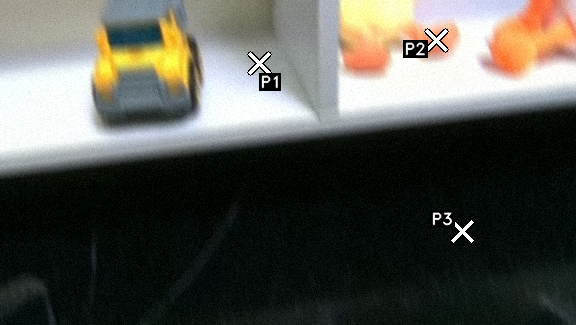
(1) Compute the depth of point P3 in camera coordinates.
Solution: about 13.7 inches
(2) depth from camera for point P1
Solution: about 15.2 inches
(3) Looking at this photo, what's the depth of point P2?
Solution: about 14.2 inches
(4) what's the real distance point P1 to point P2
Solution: about 5.2 inches
